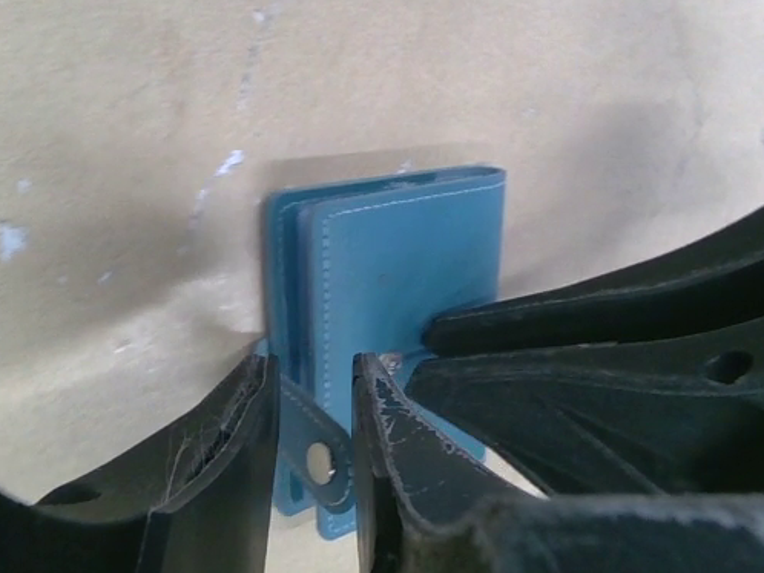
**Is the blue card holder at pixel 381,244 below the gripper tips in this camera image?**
Nope.

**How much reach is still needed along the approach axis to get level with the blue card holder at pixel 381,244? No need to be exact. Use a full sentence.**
To be level with the blue card holder at pixel 381,244, the gripper must still advance 4 centimeters.

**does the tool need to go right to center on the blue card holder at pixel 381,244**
yep

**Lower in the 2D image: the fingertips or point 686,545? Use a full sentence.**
Point 686,545 is lower in the 2D image.

